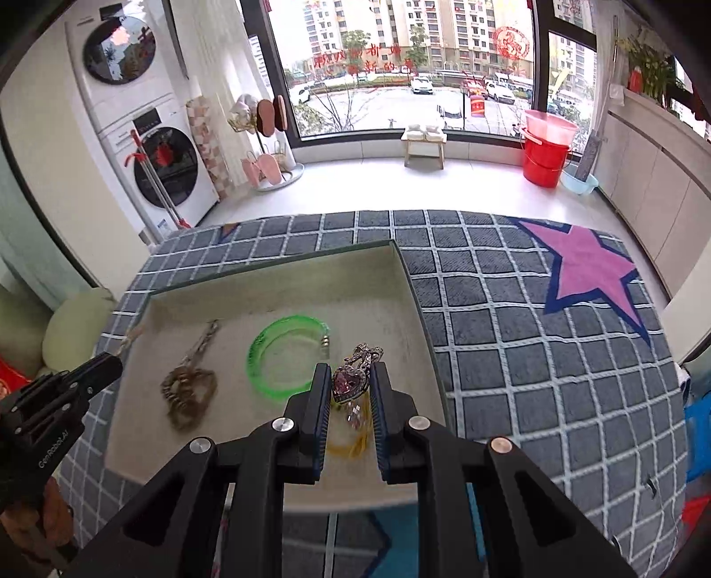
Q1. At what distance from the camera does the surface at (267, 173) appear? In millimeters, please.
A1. 1548

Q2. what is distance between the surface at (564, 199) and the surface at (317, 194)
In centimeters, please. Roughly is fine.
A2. 152

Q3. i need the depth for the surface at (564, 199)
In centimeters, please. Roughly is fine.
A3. 119

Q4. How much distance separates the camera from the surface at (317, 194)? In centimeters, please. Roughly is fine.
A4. 148

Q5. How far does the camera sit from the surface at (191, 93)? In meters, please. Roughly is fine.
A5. 1.14

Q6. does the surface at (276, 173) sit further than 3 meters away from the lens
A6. No

